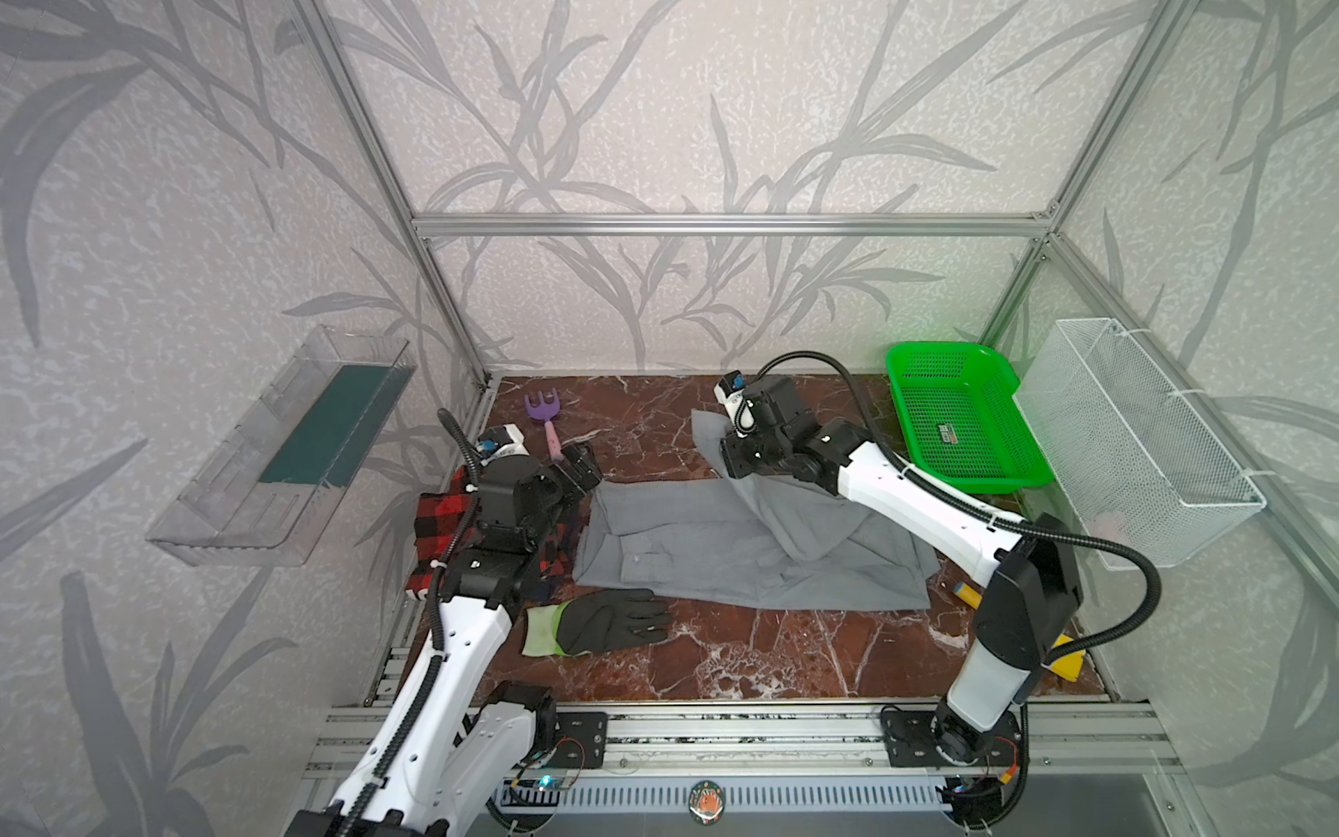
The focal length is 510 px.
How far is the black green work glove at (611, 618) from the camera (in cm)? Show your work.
Actual size ≈ 19.3 cm
Opposite edges: (554, 628), (668, 608)
Size in pixels = √((668 − 554)² + (628 − 608)²) = 116 px
Depth = focal length × actual size ÷ size in pixels = 510 × 19.3 ÷ 116 = 84.9 cm
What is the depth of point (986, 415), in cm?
116.3
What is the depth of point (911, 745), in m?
0.750
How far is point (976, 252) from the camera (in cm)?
105.7
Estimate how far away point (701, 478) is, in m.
1.065
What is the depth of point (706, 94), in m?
0.824
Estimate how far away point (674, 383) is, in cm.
123.9
